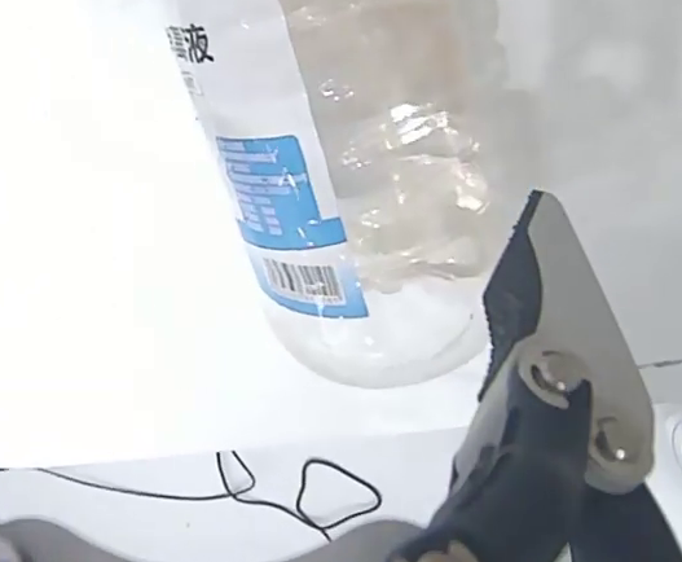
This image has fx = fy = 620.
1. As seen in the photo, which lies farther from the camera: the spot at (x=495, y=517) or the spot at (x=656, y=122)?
The spot at (x=656, y=122).
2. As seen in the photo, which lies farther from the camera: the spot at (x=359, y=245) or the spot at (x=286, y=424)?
The spot at (x=286, y=424).
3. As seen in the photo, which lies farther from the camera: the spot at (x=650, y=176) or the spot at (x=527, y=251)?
The spot at (x=650, y=176).
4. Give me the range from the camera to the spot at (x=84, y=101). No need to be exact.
19 centimetres.
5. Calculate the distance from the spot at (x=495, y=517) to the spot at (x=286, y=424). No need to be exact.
20 centimetres.
